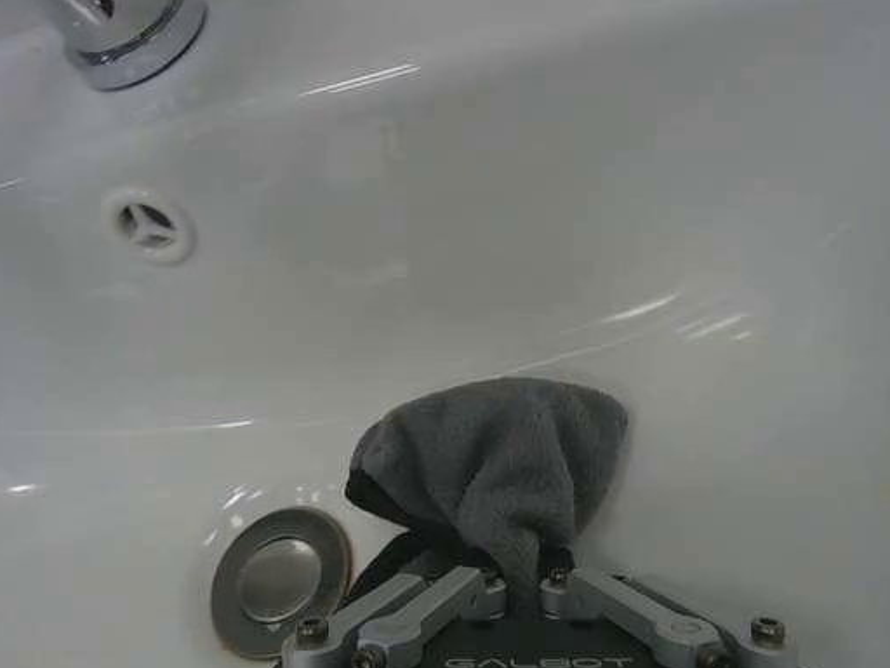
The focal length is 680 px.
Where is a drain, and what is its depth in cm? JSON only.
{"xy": [284, 573], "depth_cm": 26.9}
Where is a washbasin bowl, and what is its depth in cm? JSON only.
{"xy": [743, 209], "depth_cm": 19.9}
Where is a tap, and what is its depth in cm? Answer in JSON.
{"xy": [126, 30], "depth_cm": 22.3}
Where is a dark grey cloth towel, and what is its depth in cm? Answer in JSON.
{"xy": [503, 461], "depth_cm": 18.4}
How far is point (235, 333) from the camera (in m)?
0.26
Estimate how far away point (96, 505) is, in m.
0.30
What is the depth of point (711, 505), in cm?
20.7
